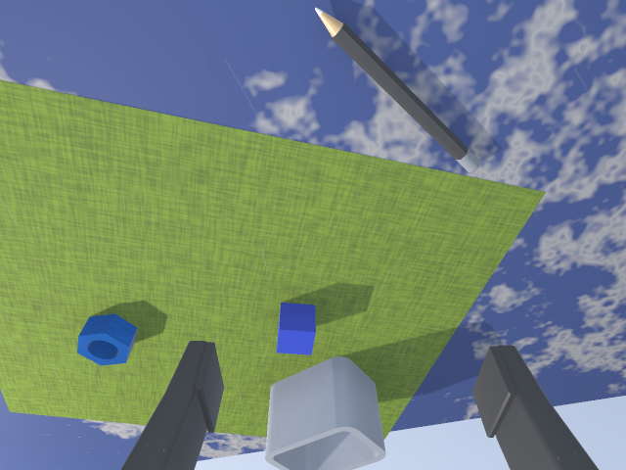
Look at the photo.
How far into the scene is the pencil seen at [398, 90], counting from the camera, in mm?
Roughly 218 mm
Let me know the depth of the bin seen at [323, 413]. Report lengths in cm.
Roughly 33.3 cm
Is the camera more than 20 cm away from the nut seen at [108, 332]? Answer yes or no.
Yes
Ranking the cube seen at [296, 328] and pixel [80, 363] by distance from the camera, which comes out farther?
Pixel [80, 363]
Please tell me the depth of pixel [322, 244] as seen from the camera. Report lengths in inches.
Roughly 11.5 in
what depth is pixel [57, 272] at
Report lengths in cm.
Roughly 30.4 cm
